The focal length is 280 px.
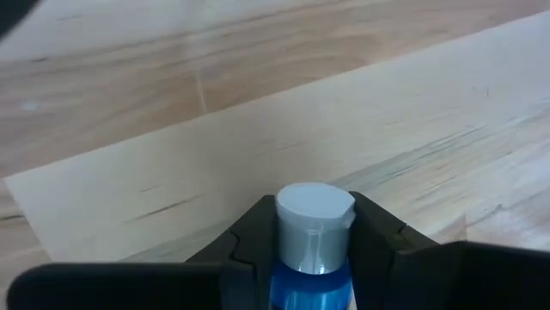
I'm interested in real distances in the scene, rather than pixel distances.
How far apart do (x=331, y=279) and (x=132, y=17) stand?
0.112 m

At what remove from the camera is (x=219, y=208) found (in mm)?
117

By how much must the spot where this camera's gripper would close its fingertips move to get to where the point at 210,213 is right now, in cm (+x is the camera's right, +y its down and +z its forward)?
(-3.8, 0.4, 0.7)

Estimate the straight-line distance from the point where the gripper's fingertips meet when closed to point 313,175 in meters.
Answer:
0.020

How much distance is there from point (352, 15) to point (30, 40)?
0.379ft

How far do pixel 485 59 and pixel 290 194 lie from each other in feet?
0.392

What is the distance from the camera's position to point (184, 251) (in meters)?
0.117

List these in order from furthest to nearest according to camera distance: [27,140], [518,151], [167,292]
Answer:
[518,151] → [27,140] → [167,292]

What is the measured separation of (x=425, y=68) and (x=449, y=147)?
4.3 cm

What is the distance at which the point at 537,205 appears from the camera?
0.545 ft

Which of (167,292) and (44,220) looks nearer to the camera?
(167,292)

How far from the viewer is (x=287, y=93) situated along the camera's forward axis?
11.4 centimetres

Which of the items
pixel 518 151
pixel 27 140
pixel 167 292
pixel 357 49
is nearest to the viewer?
pixel 167 292

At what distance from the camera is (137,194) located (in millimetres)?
107

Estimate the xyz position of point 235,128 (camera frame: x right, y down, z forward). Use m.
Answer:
(-0.017, -0.012, 0.112)

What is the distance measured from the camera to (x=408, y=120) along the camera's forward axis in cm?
13.1

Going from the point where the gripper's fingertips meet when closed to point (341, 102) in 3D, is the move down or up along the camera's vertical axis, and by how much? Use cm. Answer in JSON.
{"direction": "up", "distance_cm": 4.3}

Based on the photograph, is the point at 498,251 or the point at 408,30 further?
the point at 408,30

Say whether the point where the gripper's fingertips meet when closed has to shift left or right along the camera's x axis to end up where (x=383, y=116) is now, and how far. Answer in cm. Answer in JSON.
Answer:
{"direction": "right", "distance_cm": 3.9}

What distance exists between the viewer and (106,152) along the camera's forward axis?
102 mm

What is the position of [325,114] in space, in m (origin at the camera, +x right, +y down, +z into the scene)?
(0.021, -0.019, 0.120)

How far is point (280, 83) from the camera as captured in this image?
0.112 meters

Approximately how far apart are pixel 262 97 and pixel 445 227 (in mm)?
123

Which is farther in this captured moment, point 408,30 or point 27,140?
point 408,30

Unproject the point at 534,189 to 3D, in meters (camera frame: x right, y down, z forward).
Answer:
(0.153, 0.019, 0.163)

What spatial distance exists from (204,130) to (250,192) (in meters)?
0.032

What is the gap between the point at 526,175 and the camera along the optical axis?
159 millimetres
